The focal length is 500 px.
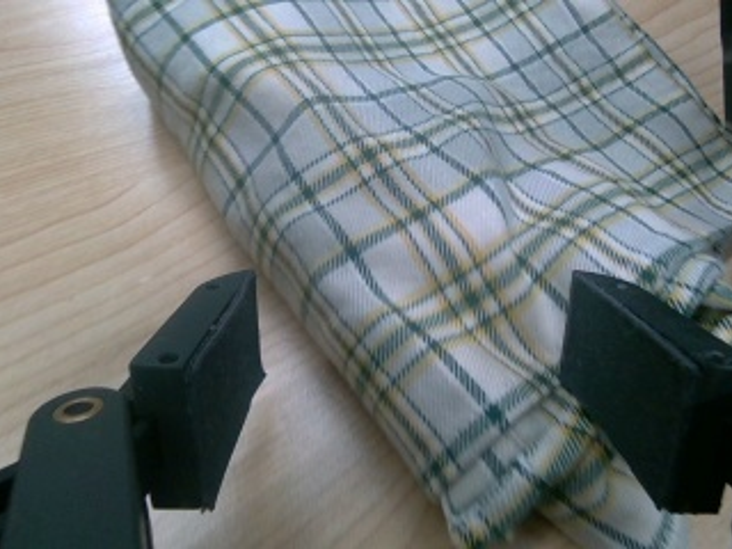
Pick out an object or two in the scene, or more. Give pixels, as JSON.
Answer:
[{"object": "cloth", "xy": [433, 195]}]

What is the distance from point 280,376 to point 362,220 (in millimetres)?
48

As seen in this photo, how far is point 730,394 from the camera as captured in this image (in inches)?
2.47

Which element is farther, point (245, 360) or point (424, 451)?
point (424, 451)

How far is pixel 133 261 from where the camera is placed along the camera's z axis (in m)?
0.139

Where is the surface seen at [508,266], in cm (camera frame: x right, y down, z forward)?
(2.9, -0.2, 9.9)

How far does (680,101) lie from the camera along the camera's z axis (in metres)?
0.179

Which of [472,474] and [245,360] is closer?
[245,360]

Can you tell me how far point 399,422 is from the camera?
0.358 feet

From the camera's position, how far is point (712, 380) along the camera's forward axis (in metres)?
0.062

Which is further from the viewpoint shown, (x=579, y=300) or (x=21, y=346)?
(x=21, y=346)

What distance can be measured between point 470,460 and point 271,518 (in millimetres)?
44

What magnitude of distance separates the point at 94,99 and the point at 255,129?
0.274 feet

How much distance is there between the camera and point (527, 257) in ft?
0.334

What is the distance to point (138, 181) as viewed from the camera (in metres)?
0.156

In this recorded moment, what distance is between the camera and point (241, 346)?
0.270 ft

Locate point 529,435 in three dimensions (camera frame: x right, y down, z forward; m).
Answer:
(0.031, 0.031, 0.094)
